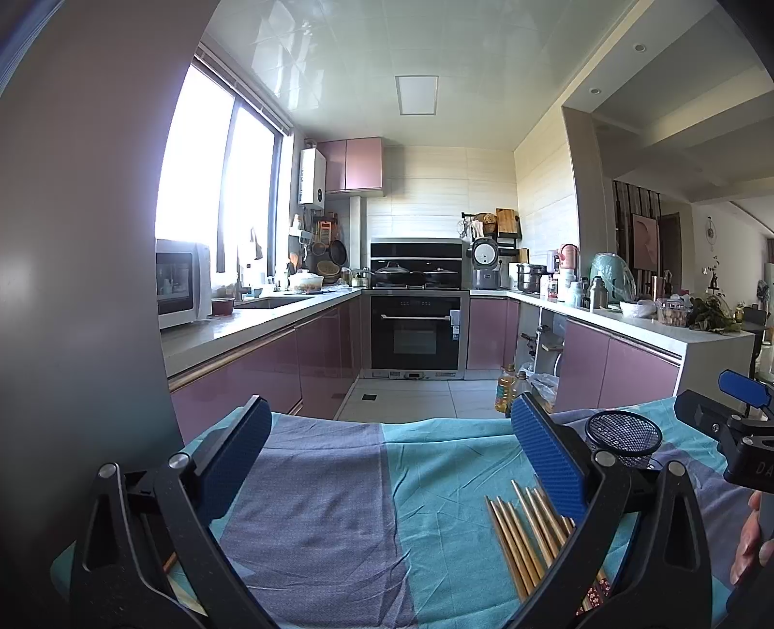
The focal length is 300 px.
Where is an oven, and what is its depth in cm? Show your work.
Position in the image: (415, 328)
Edges: (365, 332), (467, 335)
Span in pixels = √((467 - 365)² + (335 - 332)²) = 102 px
Physical span ≈ 87.8 cm
Distance = focal length × physical span / span in pixels = 300 × 87.8 / 102 = 258.2 cm
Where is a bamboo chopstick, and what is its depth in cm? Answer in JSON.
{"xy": [490, 507], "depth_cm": 24.9}
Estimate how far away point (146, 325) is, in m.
0.323
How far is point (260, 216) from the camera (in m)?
2.110
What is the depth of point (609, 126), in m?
1.696
